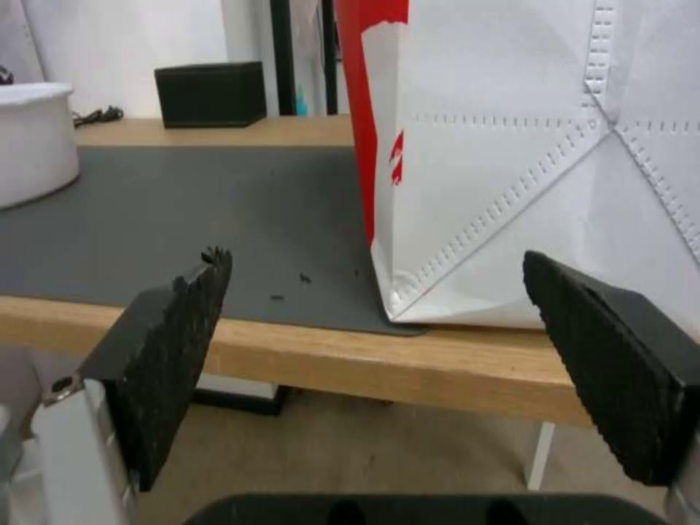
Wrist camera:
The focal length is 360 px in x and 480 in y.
Depth of the surface at column 658, row 47 from the viewer, in centimeters?
Answer:
Approximately 17.9 centimeters.
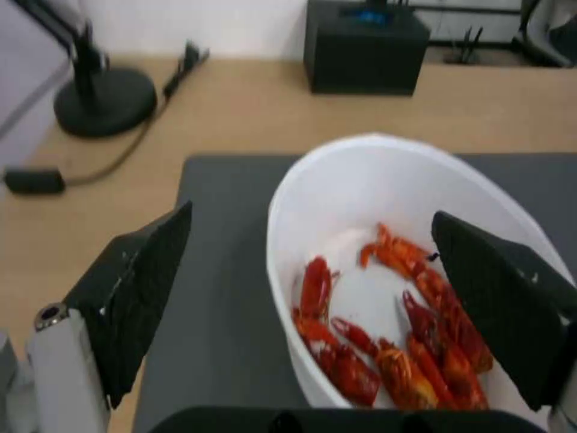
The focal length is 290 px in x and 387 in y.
Depth of the surface at column 85, row 233 from the viewer, in centimeters?
Answer:
Approximately 32.3 centimeters.
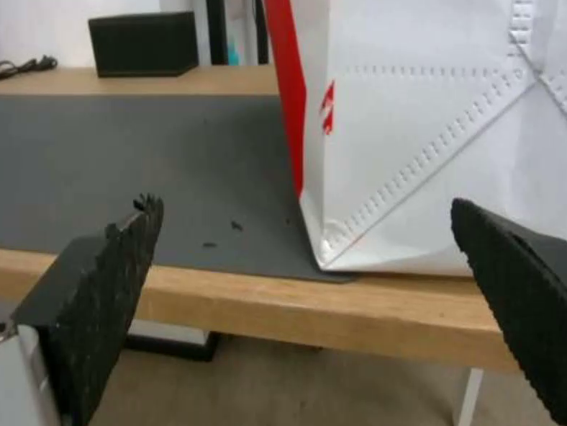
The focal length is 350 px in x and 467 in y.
Depth of the surface at column 391, row 100 from the viewer, in centimeters?
Answer:
Approximately 21.3 centimeters.
